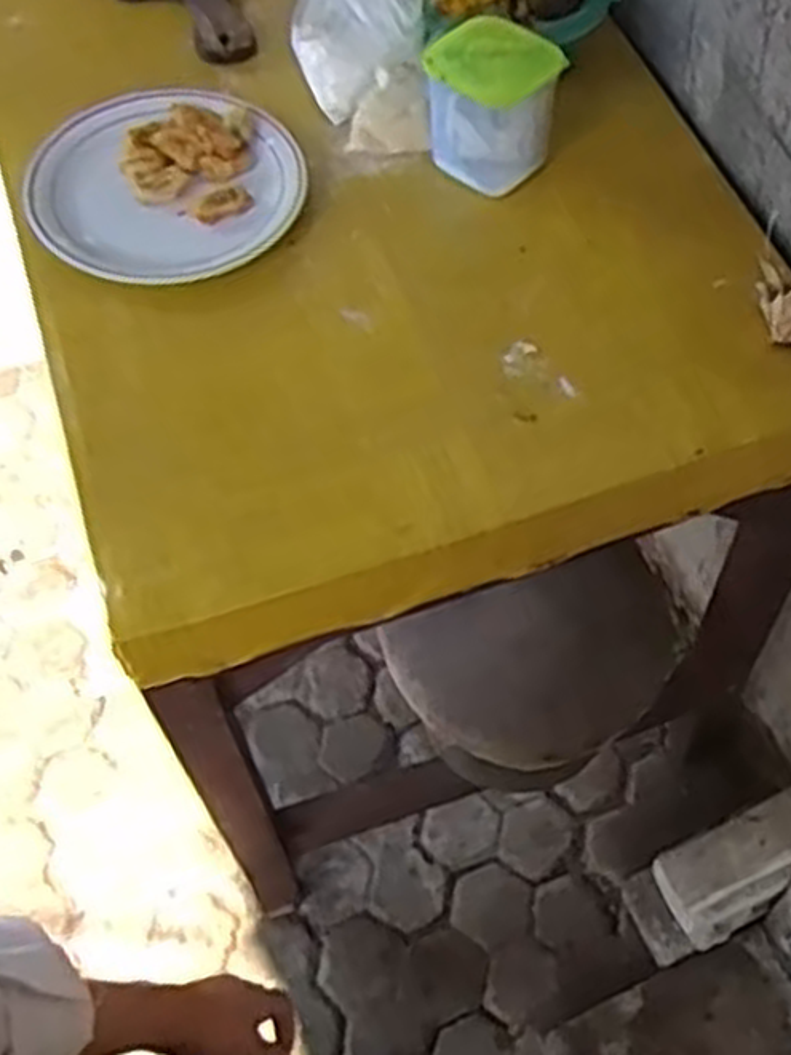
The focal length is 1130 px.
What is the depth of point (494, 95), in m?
0.916
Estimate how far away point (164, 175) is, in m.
0.918
